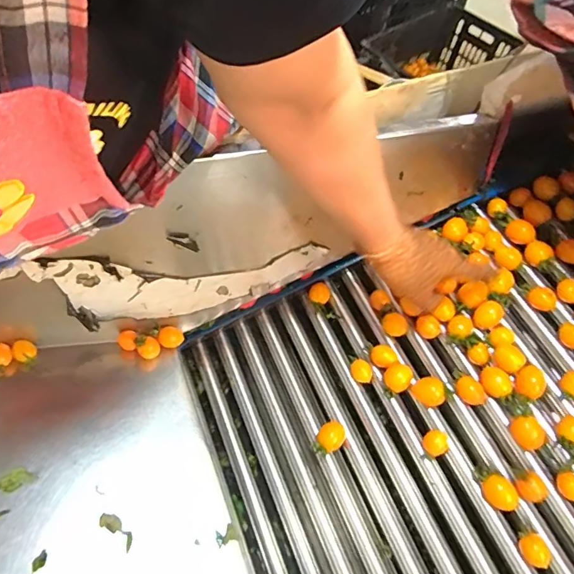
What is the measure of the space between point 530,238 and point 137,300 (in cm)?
47.3

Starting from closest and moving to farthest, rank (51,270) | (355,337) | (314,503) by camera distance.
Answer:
(51,270) < (314,503) < (355,337)

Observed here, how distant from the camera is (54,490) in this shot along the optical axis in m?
0.447

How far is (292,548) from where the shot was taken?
1.647 ft

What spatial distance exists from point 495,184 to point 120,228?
1.519 ft

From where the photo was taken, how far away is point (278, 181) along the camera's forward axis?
496 mm

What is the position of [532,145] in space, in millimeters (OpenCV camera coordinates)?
(302, -175, 582)

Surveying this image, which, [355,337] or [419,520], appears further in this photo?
[355,337]

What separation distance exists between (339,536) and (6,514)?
326 mm

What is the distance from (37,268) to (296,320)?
31.2 cm

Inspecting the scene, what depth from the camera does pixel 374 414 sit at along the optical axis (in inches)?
21.37

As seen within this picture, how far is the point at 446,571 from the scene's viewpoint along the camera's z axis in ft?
1.536

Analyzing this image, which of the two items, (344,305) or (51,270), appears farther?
(344,305)

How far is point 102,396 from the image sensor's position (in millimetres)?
672

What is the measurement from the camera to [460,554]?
1.544ft

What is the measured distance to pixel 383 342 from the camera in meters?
0.565

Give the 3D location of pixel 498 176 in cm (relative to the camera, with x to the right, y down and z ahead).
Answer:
(26.8, -14.0, 59.8)

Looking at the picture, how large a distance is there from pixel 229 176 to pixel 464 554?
44.3 cm

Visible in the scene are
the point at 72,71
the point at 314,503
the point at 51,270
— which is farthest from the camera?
the point at 314,503

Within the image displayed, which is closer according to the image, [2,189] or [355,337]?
[2,189]

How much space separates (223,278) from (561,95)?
422 millimetres

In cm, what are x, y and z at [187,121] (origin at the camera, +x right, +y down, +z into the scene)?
(-8.1, -13.5, 37.3)

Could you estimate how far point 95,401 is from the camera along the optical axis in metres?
0.663
